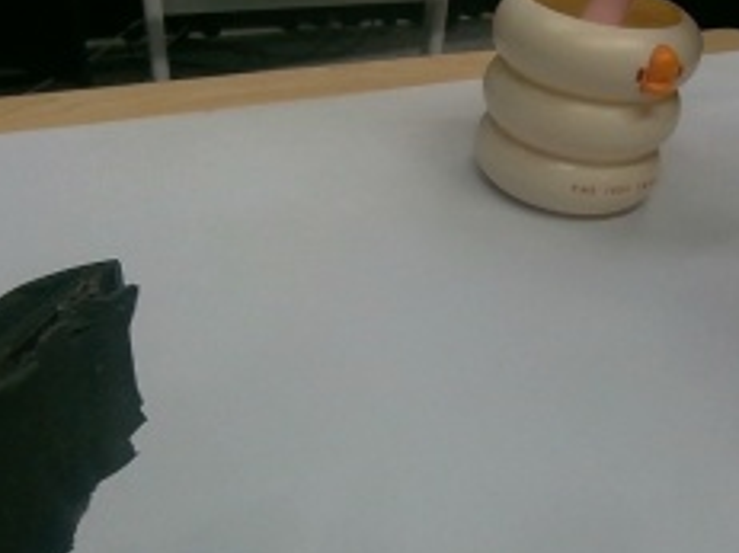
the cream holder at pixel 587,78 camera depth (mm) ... 317
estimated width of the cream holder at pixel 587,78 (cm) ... 9.7
